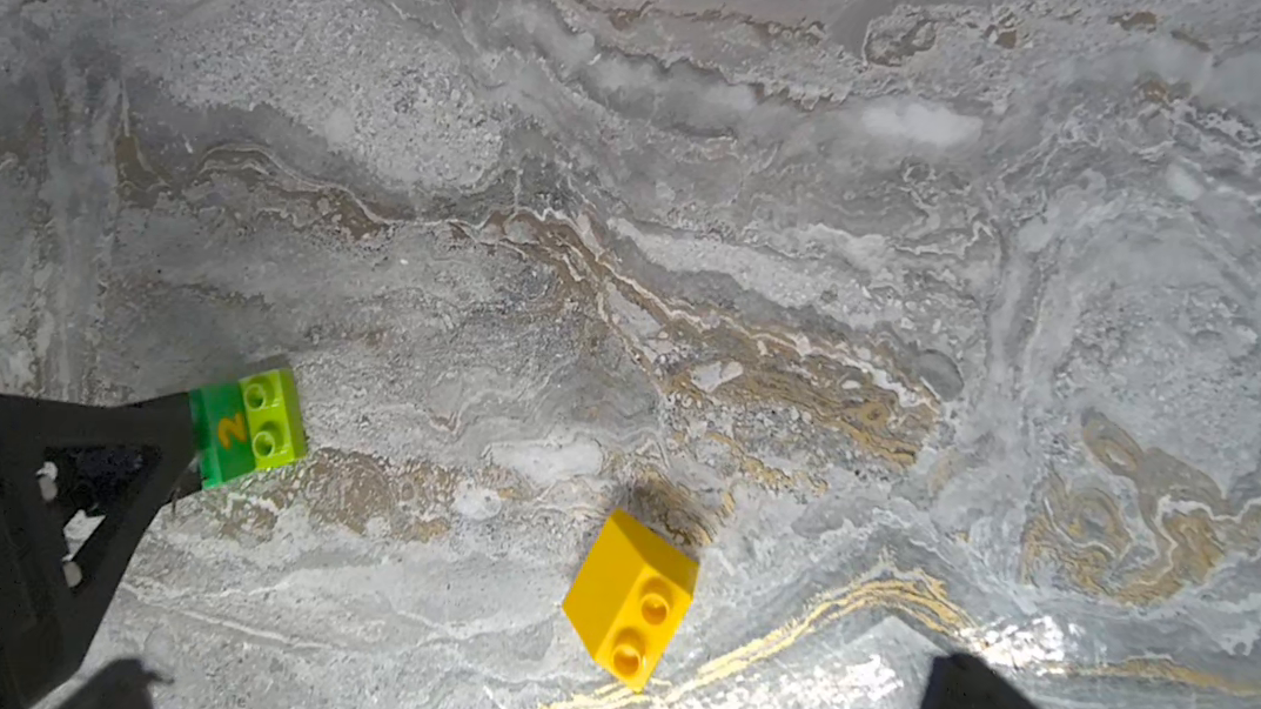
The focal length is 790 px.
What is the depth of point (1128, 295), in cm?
22.8
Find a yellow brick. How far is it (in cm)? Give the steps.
Position in the image: (628, 601)
Opposite edges: (580, 572), (676, 628)
Apparent span = sqrt((676 - 580)^2 + (628 - 572)^2) = 111 px
Actual span: about 3.5 cm
Distance = focal length * actual span / apparent span = 790 * 3.5 / 111 = 24.9 cm
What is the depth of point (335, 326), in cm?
29.3
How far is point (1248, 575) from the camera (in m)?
0.22
